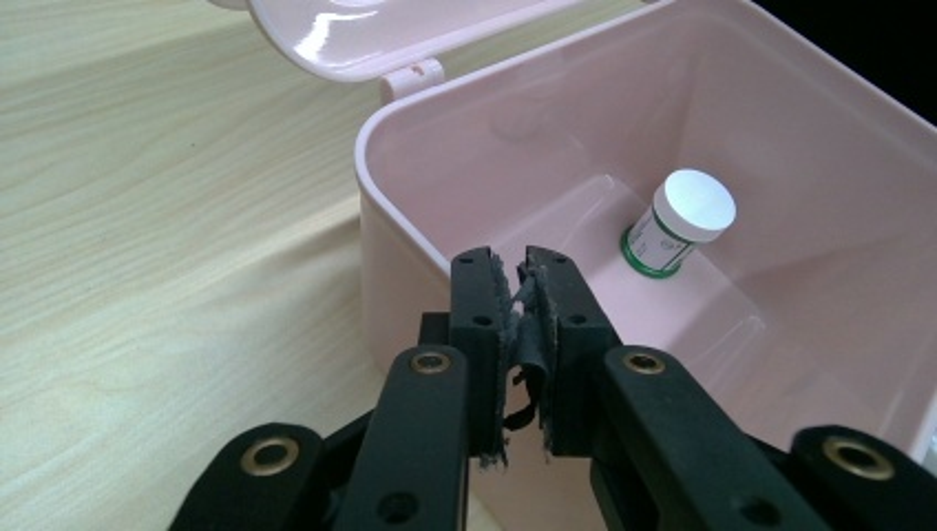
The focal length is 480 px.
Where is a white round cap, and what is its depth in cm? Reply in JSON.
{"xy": [695, 204], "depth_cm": 24.7}
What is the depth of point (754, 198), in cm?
26.2
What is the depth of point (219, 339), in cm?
22.0
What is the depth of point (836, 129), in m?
0.220
